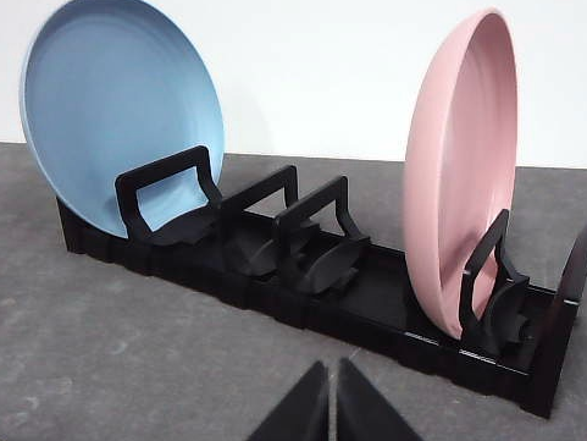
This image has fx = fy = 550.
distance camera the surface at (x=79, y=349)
Around 367 mm
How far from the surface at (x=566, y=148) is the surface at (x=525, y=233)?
Around 233 mm
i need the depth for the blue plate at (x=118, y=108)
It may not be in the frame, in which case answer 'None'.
Around 492 mm
